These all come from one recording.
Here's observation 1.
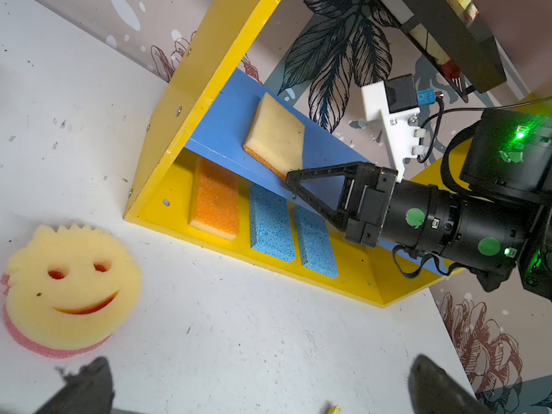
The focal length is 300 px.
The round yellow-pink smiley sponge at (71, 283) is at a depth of 24.9 centimetres.
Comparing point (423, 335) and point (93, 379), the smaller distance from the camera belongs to point (93, 379).
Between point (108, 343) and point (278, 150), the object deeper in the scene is point (278, 150).
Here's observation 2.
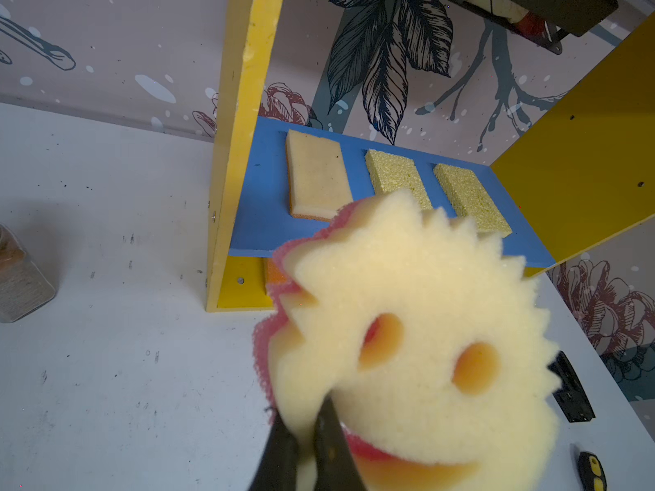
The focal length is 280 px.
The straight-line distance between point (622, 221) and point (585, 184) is 6.4 centimetres.
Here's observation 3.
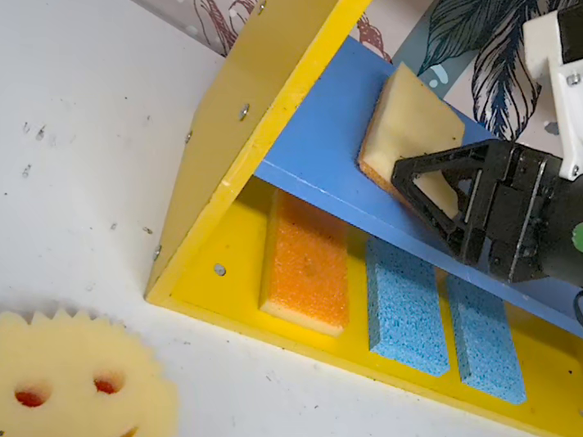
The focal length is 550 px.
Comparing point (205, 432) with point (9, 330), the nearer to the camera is point (9, 330).
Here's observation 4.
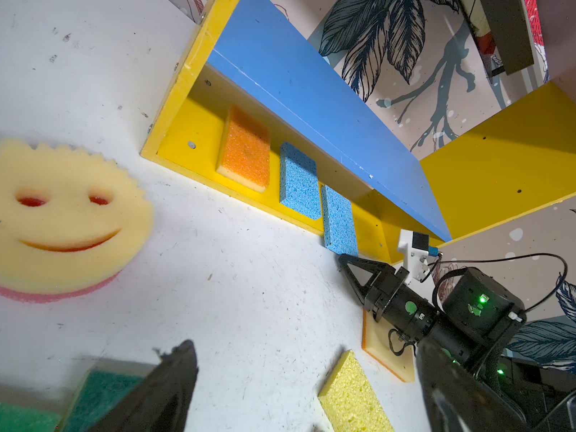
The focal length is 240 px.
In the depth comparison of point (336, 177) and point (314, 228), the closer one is point (314, 228).
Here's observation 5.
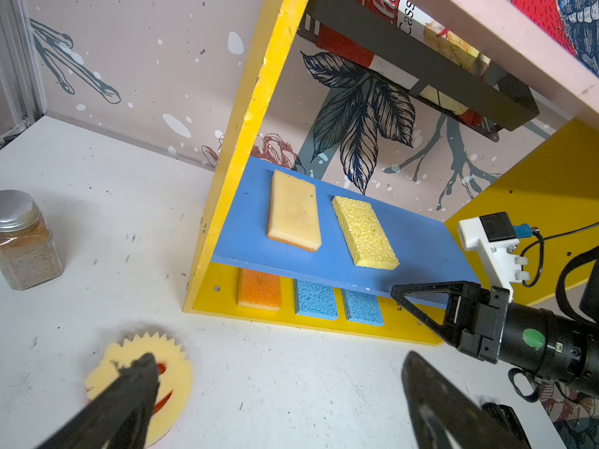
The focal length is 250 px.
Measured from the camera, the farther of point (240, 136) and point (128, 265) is point (128, 265).
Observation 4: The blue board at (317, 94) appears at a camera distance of 29.3 centimetres.
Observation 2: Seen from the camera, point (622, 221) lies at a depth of 39.7 centimetres.
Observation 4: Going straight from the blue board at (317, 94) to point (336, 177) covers 25.8 centimetres.
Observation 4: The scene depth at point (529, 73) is 48.9 centimetres.
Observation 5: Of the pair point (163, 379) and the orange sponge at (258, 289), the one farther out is the orange sponge at (258, 289).
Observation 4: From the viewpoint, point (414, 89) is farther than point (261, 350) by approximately 31.6 centimetres.
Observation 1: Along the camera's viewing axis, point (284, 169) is 34.1 centimetres out.
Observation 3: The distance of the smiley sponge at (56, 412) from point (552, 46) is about 30.8 centimetres.
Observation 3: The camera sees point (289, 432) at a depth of 38.6 centimetres.
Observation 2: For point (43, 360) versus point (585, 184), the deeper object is point (585, 184).
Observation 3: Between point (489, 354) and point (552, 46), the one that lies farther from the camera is point (489, 354).
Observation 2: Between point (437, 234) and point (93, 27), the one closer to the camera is point (437, 234).
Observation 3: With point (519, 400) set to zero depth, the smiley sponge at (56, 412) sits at -21.3 centimetres.
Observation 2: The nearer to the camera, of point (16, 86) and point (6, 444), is point (6, 444).
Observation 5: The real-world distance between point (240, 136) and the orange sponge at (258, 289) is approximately 27.7 centimetres.
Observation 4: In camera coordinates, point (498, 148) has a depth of 43.4 centimetres.
